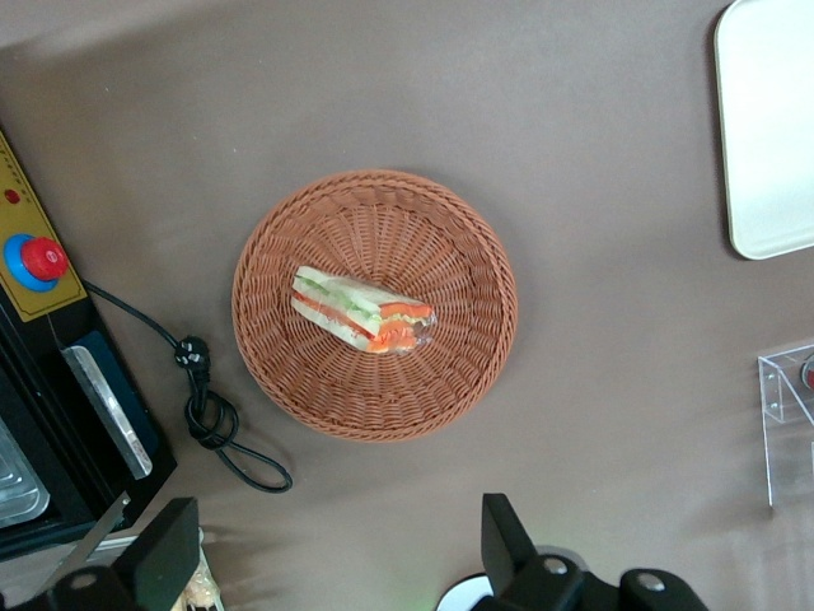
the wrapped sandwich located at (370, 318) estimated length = 154 mm.
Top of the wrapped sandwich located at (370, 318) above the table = 128 mm.
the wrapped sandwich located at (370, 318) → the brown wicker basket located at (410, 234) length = 129 mm.
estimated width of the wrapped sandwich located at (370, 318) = 61 mm.
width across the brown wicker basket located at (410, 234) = 291 mm.
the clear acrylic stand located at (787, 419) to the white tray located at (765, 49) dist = 430 mm.
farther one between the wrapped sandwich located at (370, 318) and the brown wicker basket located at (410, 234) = The brown wicker basket.
